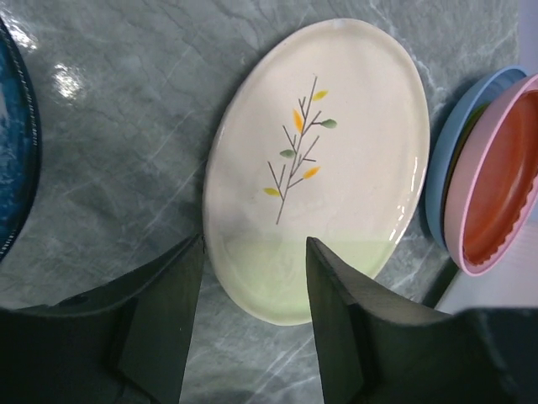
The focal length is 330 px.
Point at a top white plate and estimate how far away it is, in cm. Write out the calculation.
Pixel: (322, 143)
Edge pixels: (257, 316), (373, 26)
Span in pixels = sqrt((373 - 257)^2 + (316 - 26)^2) = 312 px
Physical span: about 20.1 cm
Depth = focal length * physical span / span in pixels = 330 * 20.1 / 312 = 21.3 cm
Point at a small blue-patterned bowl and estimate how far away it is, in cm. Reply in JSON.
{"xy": [19, 115], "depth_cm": 8.4}
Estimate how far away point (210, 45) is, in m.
0.162
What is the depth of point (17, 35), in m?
0.119
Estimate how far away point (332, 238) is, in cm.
25.2
